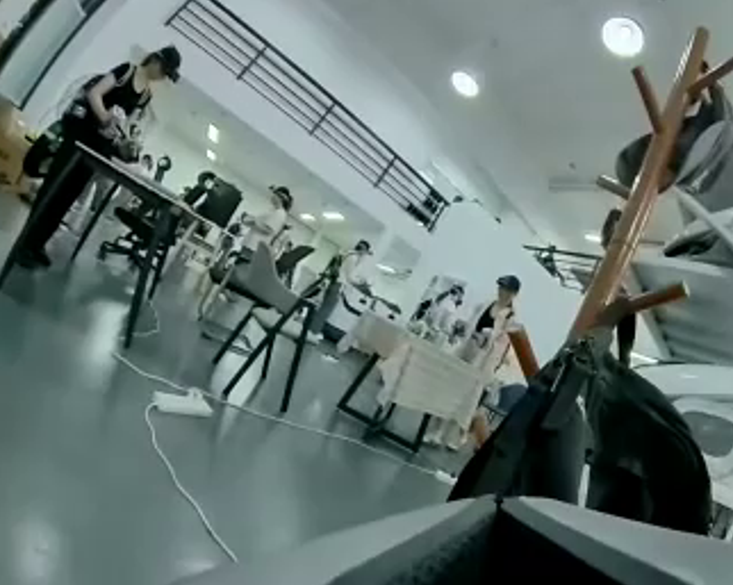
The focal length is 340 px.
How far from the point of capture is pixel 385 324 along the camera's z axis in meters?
2.219

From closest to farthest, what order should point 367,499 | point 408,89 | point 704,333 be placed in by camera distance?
point 704,333 → point 367,499 → point 408,89

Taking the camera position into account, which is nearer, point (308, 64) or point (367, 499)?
point (367, 499)

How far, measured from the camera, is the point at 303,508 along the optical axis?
1142 mm

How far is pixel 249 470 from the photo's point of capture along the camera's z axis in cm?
123.9

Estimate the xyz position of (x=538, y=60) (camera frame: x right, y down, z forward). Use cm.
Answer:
(196.6, -311.3, 367.4)

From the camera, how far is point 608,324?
0.929 ft

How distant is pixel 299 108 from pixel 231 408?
4.985 metres

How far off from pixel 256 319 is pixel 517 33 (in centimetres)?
438.3

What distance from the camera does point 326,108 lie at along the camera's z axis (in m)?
5.443

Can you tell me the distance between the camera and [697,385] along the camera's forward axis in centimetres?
42.8

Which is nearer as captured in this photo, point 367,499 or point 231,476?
point 231,476

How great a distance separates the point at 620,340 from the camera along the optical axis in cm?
27.8

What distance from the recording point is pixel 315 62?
5.108 meters

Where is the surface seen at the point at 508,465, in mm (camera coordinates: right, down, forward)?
(71, 92, 156)

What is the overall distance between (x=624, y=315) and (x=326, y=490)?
4.614 ft

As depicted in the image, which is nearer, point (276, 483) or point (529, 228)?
point (276, 483)

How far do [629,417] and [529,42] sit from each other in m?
4.939

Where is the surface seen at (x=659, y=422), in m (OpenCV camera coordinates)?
(0.253, 0.116, 0.215)

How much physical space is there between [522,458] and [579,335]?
0.685 feet

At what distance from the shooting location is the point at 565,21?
2934 millimetres

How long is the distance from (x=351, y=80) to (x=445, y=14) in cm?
188.6

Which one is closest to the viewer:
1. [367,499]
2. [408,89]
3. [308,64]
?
[367,499]
